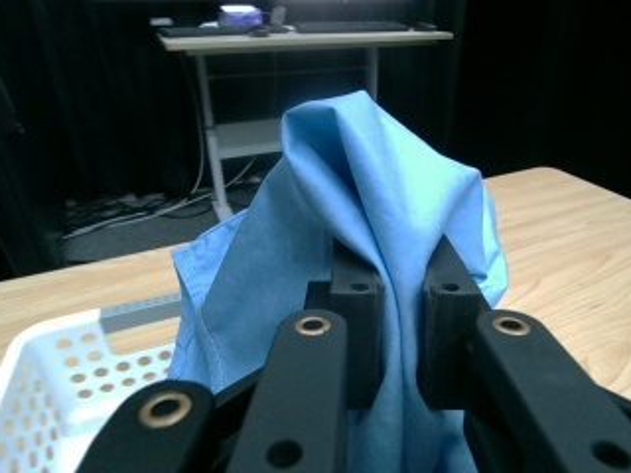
> Can you tell me which is farther away, the surface at (292, 142) or the surface at (58, 357)?
The surface at (58, 357) is further away.
> Depth estimate for the surface at (379, 414), please.
I'd estimate 7.9cm.
> Camera-to-surface at (578, 154) range?
I'd say 127.5cm.
